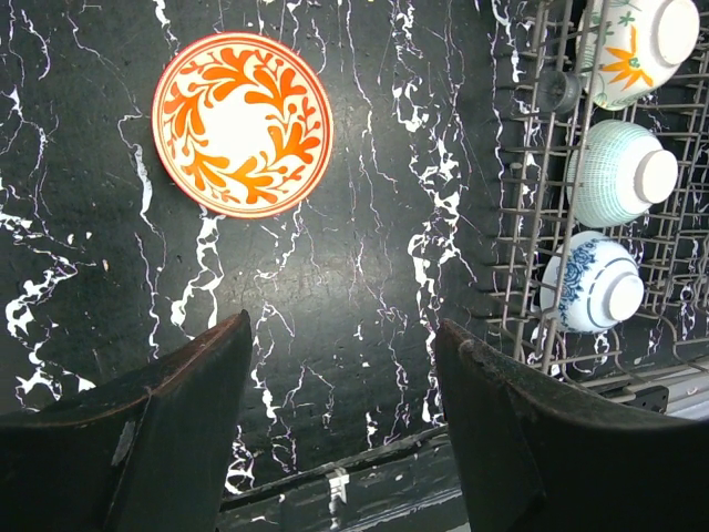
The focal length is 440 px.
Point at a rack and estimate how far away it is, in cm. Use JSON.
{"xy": [612, 362], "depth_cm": 55.1}
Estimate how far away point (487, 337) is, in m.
0.466
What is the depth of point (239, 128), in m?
0.315
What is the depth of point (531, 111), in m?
0.417
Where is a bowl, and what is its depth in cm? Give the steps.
Pixel: (628, 174)
Endpoints: (618, 224), (639, 125)
Apparent size = sqrt((639 - 618)^2 + (224 - 125)^2) = 101 px
Physical size: about 9.6 cm
Depth = focal length * physical size / apparent size = 440 * 9.6 / 101 = 41.8 cm
